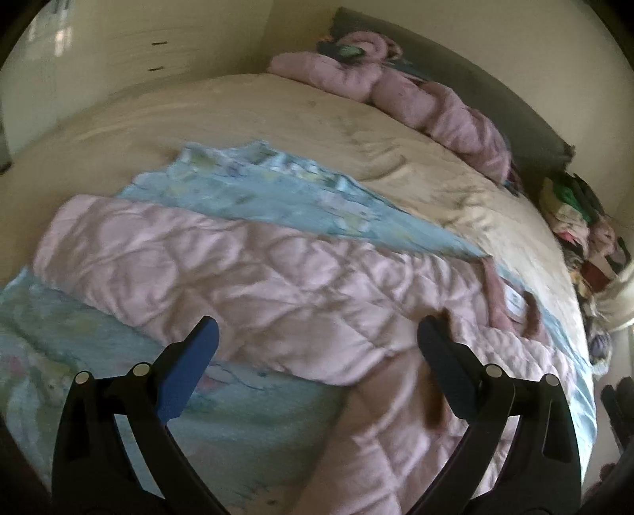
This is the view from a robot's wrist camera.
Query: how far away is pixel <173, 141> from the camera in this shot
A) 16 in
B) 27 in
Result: A
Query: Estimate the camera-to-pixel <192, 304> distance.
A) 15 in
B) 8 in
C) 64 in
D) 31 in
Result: B
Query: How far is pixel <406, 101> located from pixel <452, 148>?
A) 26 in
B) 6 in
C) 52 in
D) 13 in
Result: D
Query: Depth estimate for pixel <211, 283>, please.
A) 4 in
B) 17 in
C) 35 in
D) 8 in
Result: D
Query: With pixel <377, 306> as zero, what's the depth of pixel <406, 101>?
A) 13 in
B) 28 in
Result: B
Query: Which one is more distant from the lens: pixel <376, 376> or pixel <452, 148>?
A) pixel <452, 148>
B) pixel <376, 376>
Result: A
